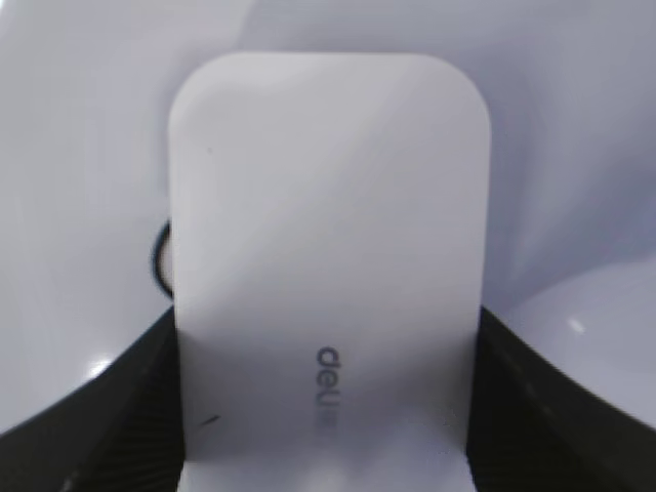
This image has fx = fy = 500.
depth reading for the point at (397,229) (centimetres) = 9.8
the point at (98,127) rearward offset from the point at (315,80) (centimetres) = 2.2
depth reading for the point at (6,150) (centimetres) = 11.8
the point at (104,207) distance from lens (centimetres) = 12.2
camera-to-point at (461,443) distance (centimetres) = 10.8
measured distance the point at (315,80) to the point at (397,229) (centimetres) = 3.2
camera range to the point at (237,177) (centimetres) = 9.6
